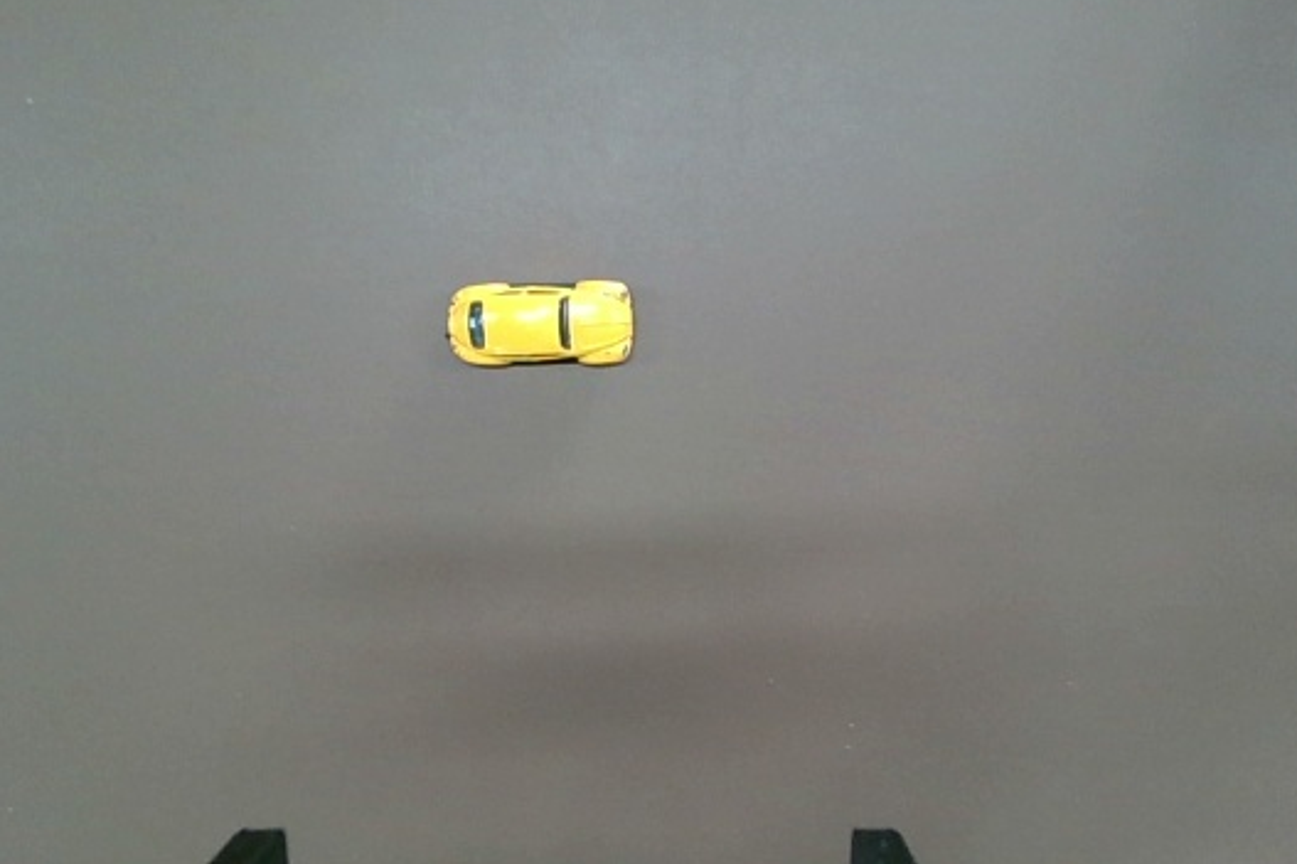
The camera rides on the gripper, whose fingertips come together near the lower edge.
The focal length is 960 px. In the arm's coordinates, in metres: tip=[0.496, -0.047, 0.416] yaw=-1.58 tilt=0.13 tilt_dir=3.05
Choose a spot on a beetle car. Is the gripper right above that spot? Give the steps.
Beetle car: at (503, 323)
Going straight down, the gripper lands at: (622, 435)
Gap right in the image ≈ -0.064 m
Gap up in the image ≈ 0.069 m
Image right, in the arm's axes = (cos(yaw), sin(yaw)) = (cos(-1.58), sin(-1.58)) = (-0.009, -1.000)
Image up, in the arm's axes = (-sin(yaw), cos(yaw)) = (1.000, -0.009)
Move = gap right * image right + gap up * image up = -0.064 * (-0.009, -1.000) + 0.069 * (1.000, -0.009) = (0.070, 0.063) m
Goal = tip + move = (0.496, -0.047) + (0.070, 0.063) = (0.566, 0.016) m
Length of the move = sqrt(0.070^2 + 0.063^2) = 0.094 m
Lined up (within 0.02 m)? 0.094 >= 0.02, so no
